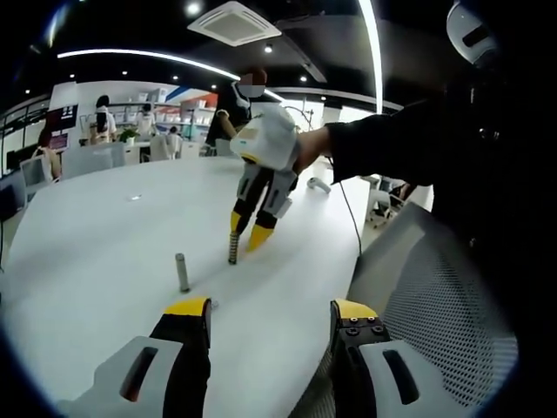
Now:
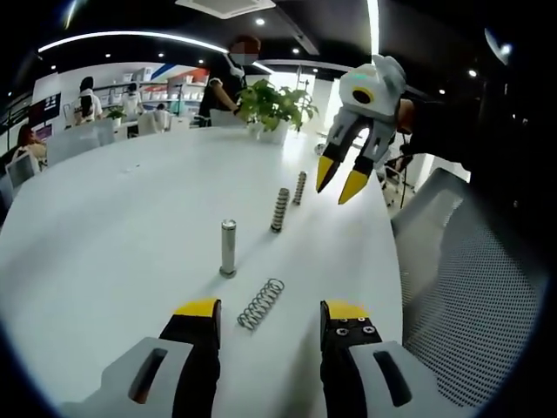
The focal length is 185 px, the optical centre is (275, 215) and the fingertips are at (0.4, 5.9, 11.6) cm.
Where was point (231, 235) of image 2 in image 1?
[184, 265]
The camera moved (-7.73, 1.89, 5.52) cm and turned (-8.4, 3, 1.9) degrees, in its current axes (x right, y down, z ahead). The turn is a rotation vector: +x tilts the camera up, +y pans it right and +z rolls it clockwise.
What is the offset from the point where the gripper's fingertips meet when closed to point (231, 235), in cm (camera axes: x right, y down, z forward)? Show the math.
Same point in image 1: (184, 265)
Lens distortion: too large to triangulate
Estimated depth ≈ 14.1 cm
Right of the camera = (x - centre x) · depth / focal length = (231 - 275) · 14.1 / 185 = -3.4 cm
Down from the camera = (y - centre y) · depth / focal length = (235 - 215) · 14.1 / 185 = 1.5 cm
Offset = (right, down, depth) - fingertips = (-3.4, 1.5, 14.1) - (0.4, 5.9, 11.6) = (-3.8, -4.4, 2.5) cm
Between the fingers? no
